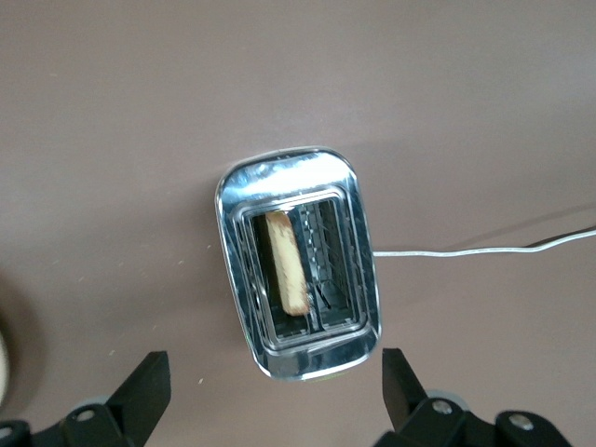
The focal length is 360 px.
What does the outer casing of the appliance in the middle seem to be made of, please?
Shiny metal
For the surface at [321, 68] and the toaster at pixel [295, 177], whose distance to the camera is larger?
The surface at [321, 68]
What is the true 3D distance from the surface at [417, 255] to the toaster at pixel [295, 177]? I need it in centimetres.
About 31.4 centimetres
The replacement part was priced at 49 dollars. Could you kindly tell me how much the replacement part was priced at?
The replacement part was priced at 49 dollars.
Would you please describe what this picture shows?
A slice of bread sits in one slot of a toaster on a plain surface, seen from above between two black gripper fingers.
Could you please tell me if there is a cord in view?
Yes, there is.
